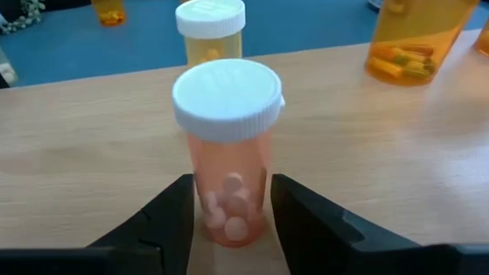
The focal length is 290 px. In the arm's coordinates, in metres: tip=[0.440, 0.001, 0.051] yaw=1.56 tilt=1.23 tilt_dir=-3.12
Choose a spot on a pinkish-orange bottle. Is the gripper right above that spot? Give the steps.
Pinkish-orange bottle: at (227, 151)
Spot straight below the gripper: (240, 188)
Error right in the image ≈ -0.004 m
Error up in the image ≈ -0.022 m, ignoring height (the point only appears above the landing spot because of the viewpoint)
Image right, in the arm's axes = (cos(yaw), sin(yaw)) = (cos(1.56), sin(1.56)) = (0.011, 1.000)
Image up, in the arm's axes = (-sin(yaw), cos(yaw)) = (-1.000, 0.011)
Move = error right * image right + error up * image up = -0.004 * (0.011, 1.000) + (-0.022) * (-1.000, 0.011) = (0.022, -0.004) m
Goal = tip + move = (0.440, 0.001) + (0.022, -0.004) = (0.462, -0.003) m
Length of the move = sqrt(0.022^2 + (-0.004)^2) = 0.022 m
Lined up (within 0.02 m)? 0.022 >= 0.02, so no
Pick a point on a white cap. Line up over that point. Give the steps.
White cap: at (227, 92)
Spot straight below the gripper: (240, 188)
Error right in the image ≈ -0.003 m
Error up in the image ≈ -0.015 m, ignoring height (the point only appears above the landing spot because of the viewpoint)
Image right, in the arm's axes = (cos(yaw), sin(yaw)) = (cos(1.56), sin(1.56)) = (0.011, 1.000)
Image up, in the arm's axes = (-sin(yaw), cos(yaw)) = (-1.000, 0.011)
Move = error right * image right + error up * image up = -0.003 * (0.011, 1.000) + (-0.015) * (-1.000, 0.011) = (0.015, -0.003) m
Goal = tip + move = (0.440, 0.001) + (0.015, -0.003) = (0.455, -0.002) m
Length of the move = sqrt(0.015^2 + (-0.003)^2) = 0.015 m
Lined up before the move (within 0.02 m)? 0.015 < 0.02, so yes
